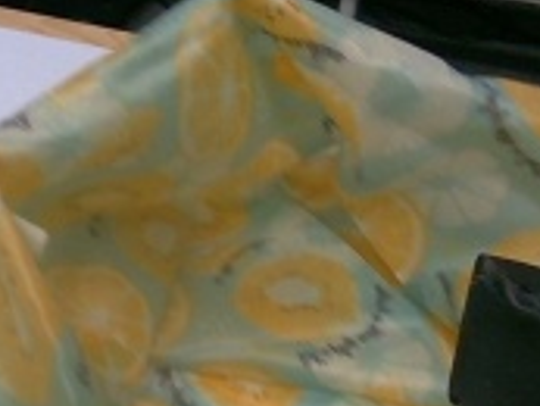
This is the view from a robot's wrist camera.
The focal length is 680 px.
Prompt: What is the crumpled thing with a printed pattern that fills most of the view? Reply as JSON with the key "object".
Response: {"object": "cloth"}

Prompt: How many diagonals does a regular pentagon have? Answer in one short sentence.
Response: A regular pentagon has five diagonals.

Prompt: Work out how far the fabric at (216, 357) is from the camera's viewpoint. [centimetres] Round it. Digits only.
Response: 24

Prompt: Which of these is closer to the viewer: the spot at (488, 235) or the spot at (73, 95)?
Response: spot at (73, 95)

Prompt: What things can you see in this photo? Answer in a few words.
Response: Crumpled patterned cloth, black object, table edge

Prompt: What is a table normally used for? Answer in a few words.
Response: Putting things on

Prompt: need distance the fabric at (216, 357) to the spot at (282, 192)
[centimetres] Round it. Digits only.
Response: 6

